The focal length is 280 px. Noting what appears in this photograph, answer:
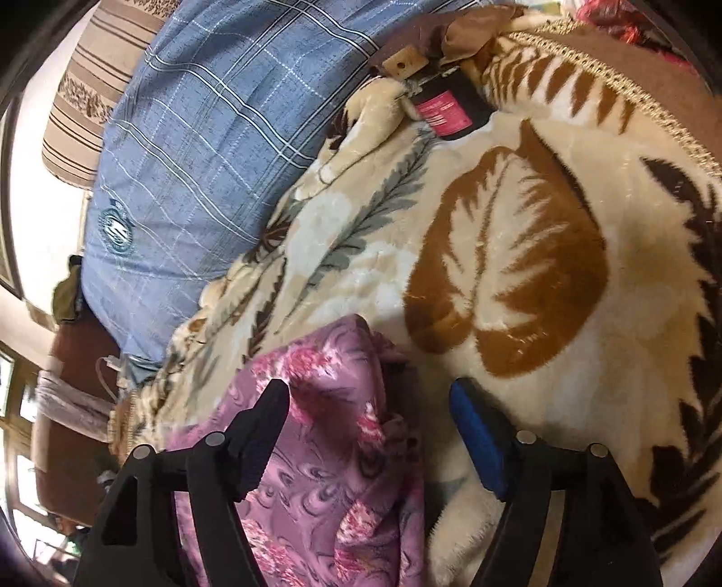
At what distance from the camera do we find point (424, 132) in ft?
0.711

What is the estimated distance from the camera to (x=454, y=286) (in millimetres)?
111

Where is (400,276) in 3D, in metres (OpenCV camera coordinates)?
(0.018, -0.018, 0.154)

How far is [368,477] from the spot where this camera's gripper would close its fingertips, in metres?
0.048

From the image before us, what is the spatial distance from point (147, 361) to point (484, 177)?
92.3cm

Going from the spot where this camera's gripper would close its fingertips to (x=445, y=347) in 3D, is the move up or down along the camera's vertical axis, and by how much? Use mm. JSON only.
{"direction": "up", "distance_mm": 21}

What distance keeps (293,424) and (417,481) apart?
5.8 centimetres

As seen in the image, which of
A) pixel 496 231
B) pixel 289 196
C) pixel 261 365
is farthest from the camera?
pixel 289 196

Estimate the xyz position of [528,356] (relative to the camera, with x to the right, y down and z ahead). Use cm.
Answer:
(5.1, 1.5, 7.7)

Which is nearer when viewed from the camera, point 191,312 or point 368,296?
point 368,296

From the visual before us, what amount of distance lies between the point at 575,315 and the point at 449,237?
7.0cm

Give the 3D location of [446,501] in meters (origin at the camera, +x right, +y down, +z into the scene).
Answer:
(0.030, 0.073, 0.084)

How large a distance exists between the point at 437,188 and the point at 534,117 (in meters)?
0.081

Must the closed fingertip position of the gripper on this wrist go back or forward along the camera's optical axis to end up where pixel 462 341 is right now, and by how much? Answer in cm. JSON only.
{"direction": "back", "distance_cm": 2.8}

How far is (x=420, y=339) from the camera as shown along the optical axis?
0.125 m

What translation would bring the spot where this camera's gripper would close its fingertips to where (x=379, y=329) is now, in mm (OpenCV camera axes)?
(4, -26, 20)

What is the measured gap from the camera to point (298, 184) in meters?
0.304

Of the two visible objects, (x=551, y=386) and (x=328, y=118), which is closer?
(x=551, y=386)

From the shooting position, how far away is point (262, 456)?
3.20 inches

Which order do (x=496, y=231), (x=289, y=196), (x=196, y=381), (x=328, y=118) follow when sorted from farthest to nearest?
(x=196, y=381), (x=289, y=196), (x=328, y=118), (x=496, y=231)

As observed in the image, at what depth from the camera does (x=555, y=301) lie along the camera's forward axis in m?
0.073

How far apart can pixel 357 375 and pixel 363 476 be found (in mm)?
39

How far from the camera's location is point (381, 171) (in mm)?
223

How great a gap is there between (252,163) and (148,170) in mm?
224

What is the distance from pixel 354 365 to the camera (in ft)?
0.345

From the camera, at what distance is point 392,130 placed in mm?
217
